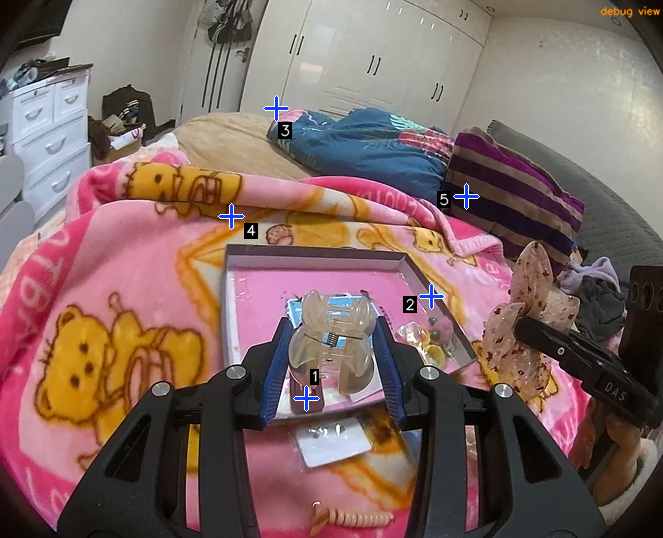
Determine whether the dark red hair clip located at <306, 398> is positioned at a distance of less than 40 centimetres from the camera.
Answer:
yes
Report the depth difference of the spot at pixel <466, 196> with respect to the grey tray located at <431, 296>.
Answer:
23.2 centimetres
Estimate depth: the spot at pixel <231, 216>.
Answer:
42.9 centimetres
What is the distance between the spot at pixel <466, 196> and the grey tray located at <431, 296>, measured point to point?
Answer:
39.5 centimetres
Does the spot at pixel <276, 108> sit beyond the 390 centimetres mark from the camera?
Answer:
no
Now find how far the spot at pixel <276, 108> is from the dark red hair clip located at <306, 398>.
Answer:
262.5 centimetres
